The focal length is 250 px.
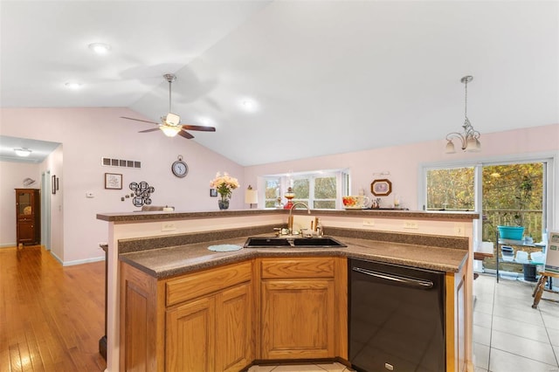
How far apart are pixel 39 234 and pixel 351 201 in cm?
838

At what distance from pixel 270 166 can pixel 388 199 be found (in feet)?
10.8

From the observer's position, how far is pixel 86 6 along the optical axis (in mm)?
2037

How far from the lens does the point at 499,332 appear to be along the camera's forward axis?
2432 millimetres

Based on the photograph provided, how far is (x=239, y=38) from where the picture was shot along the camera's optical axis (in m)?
3.06

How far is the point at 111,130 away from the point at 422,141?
619cm

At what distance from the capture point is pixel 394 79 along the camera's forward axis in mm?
3303

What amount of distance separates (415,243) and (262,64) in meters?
2.88

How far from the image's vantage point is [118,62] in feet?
10.3

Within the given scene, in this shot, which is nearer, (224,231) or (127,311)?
(127,311)

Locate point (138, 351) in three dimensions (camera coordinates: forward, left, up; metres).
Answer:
(1.50, 0.84, -0.99)

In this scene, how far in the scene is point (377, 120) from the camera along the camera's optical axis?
432cm

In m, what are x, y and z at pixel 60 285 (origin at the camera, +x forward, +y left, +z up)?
(3.65, 3.16, -1.43)

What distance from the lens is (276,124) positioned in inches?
198

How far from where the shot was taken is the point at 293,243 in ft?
7.37

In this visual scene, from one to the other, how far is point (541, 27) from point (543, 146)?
228 centimetres

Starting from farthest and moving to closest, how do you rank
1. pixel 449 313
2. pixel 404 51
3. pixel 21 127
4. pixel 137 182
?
pixel 137 182 → pixel 21 127 → pixel 404 51 → pixel 449 313

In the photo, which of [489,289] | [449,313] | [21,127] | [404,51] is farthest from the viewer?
[21,127]

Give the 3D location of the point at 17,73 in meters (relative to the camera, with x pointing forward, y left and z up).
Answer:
(2.98, 3.10, 1.33)

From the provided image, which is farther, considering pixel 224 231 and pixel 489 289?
pixel 489 289

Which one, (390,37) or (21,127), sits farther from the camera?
(21,127)

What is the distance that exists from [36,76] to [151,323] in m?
3.64

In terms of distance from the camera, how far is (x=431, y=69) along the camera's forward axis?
9.88 feet
